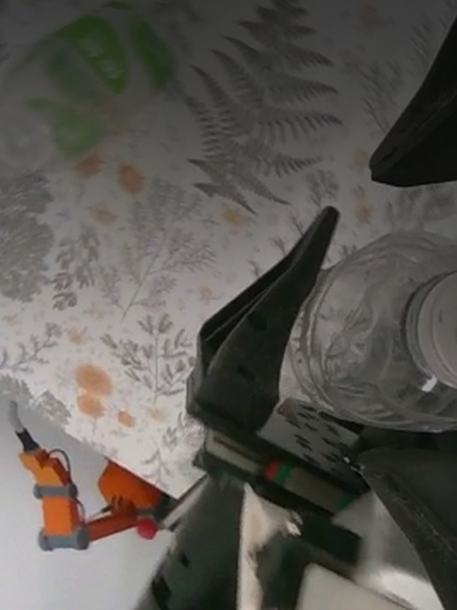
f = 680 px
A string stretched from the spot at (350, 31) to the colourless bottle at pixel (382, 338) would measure 10 inches.
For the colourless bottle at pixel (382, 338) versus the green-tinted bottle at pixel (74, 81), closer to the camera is the colourless bottle.
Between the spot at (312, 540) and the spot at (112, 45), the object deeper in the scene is the spot at (112, 45).
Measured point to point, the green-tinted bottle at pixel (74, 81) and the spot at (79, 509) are 21 inches apart.
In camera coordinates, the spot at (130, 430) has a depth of 27 inches.
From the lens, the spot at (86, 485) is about 31 inches away.
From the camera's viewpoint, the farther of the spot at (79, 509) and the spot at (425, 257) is the spot at (79, 509).
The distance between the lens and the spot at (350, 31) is 15 inches.
